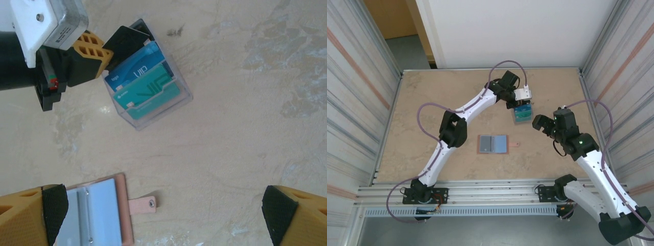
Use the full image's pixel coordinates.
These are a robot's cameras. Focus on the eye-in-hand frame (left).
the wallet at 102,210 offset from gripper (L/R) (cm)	9.7 to the left
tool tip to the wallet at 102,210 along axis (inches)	5.9
